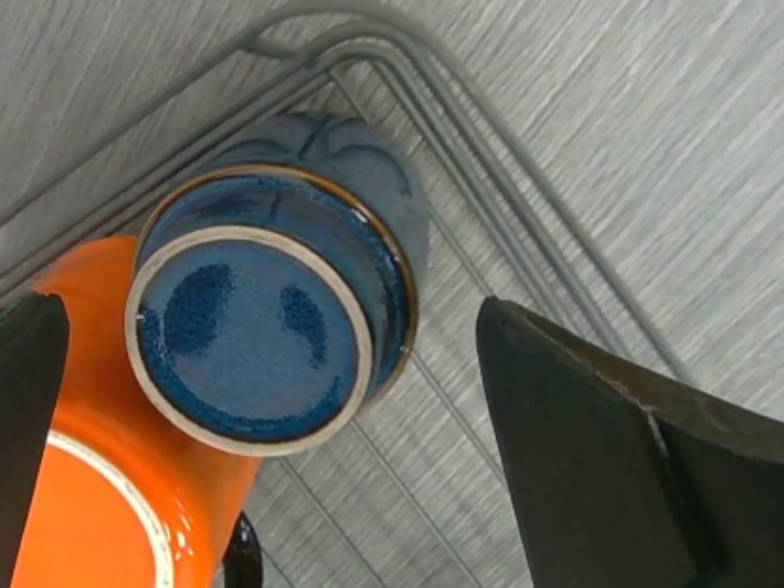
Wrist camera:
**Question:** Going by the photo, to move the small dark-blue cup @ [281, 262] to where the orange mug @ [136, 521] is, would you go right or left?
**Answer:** Left.

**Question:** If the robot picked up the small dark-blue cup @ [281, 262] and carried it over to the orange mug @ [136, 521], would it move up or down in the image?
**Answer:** Down.

